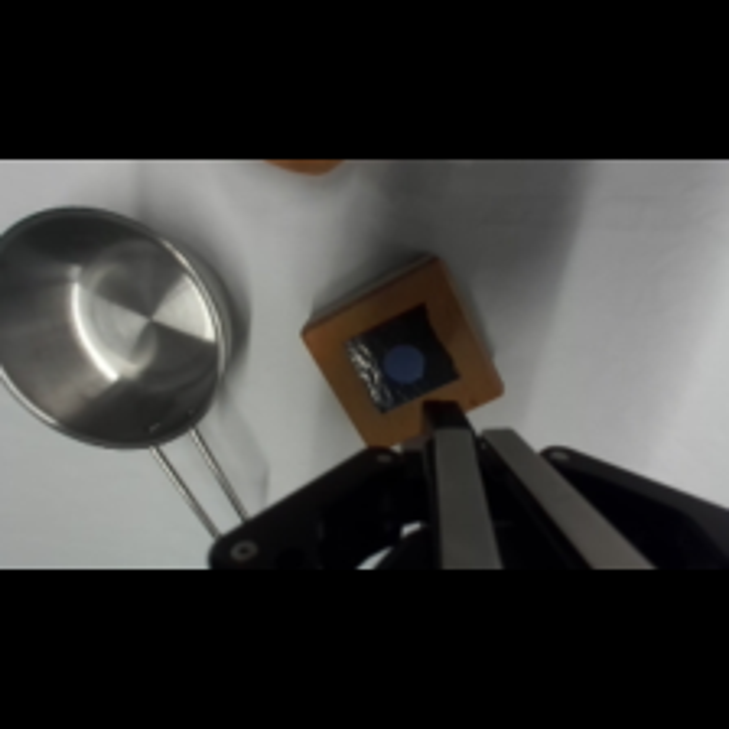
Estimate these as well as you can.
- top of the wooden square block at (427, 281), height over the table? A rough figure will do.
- ~0.04 m
